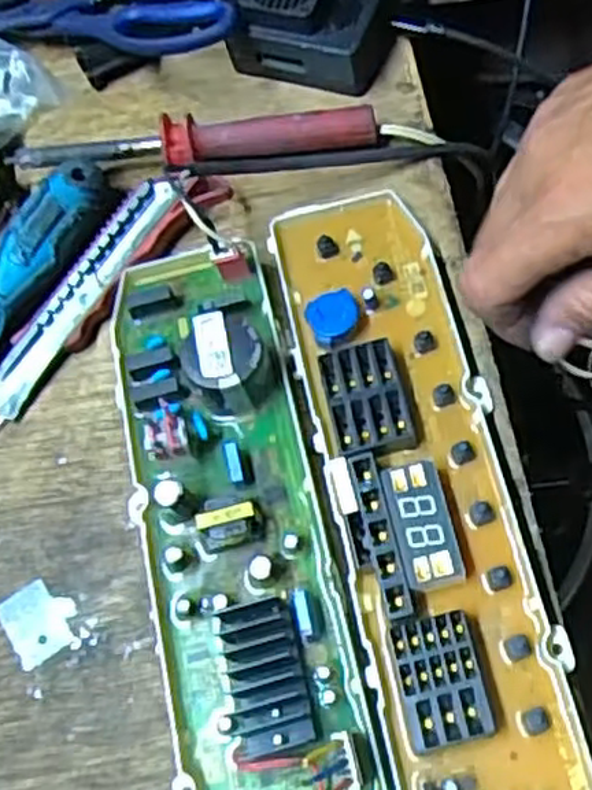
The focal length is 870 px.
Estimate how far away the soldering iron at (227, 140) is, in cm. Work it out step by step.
Edge pixels: (12, 159), (444, 140)
Actual span across the view ≈ 21.8 cm
Apparent span = √((444 - 12)² + (159 - 140)²) = 432 px
Distance = focal length × actual span / apparent span = 870 × 21.8 / 432 = 43.9 cm
